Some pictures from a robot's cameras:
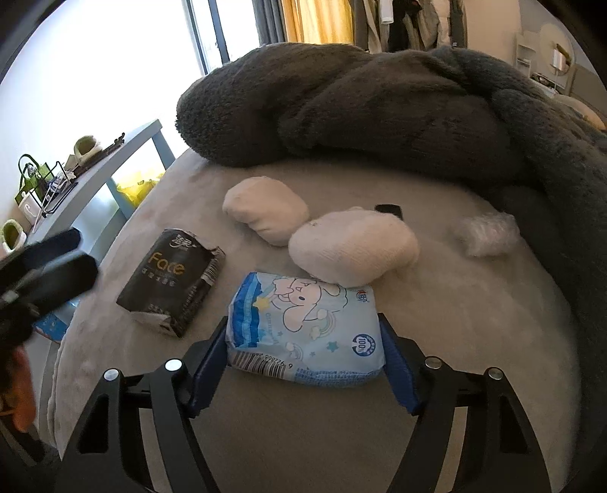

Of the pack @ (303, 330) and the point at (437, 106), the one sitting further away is the point at (437, 106).
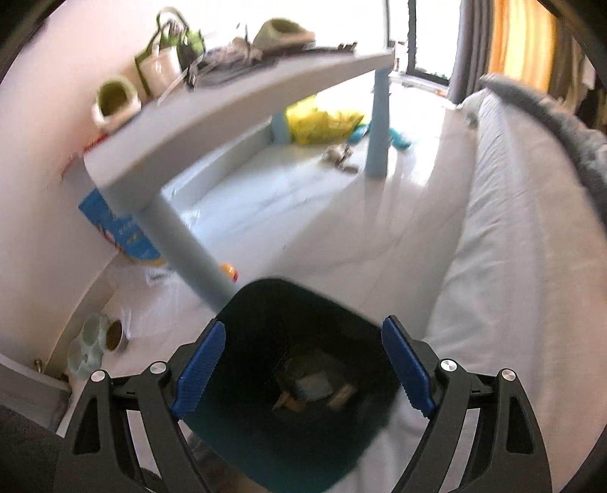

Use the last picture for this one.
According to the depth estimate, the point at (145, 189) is 18.4 cm from the camera.
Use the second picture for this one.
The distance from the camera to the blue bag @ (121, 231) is 49.2 cm.
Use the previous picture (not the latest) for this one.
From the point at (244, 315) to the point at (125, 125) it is 150.4 cm.
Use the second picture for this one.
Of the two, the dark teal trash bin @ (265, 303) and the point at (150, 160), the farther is the dark teal trash bin @ (265, 303).
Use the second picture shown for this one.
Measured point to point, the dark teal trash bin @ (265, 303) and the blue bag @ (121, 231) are 50.1 cm apart.
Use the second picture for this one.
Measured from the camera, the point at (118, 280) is 61.6 cm away.
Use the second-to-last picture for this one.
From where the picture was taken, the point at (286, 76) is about 17.0 cm away.
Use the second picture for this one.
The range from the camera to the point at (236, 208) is 76.9 cm.
